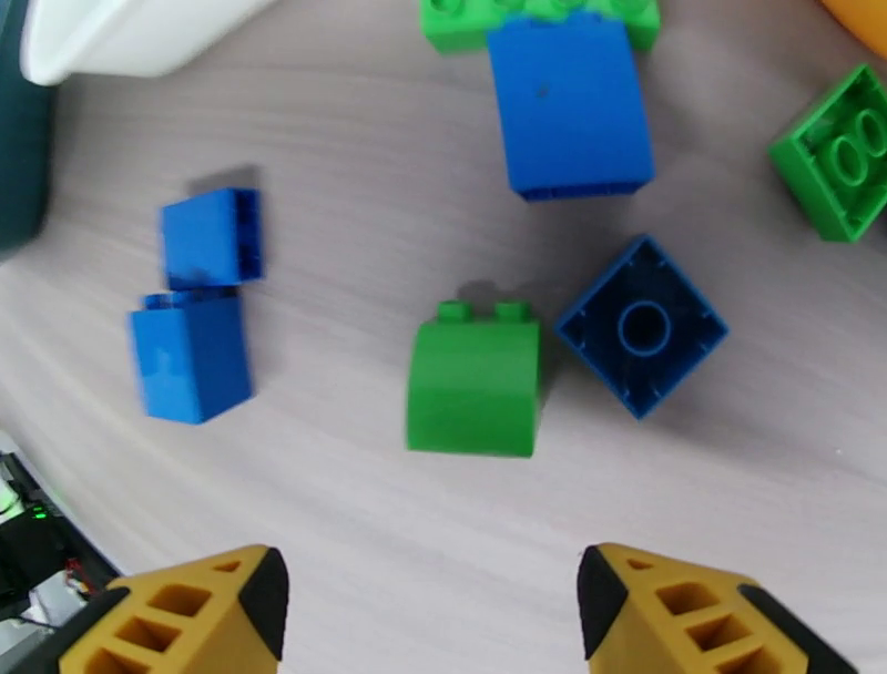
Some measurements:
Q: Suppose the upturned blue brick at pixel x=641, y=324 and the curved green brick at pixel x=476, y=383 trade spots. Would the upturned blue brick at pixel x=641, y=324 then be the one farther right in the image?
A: no
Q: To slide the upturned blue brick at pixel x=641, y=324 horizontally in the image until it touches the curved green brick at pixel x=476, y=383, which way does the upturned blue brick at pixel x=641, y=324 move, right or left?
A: left
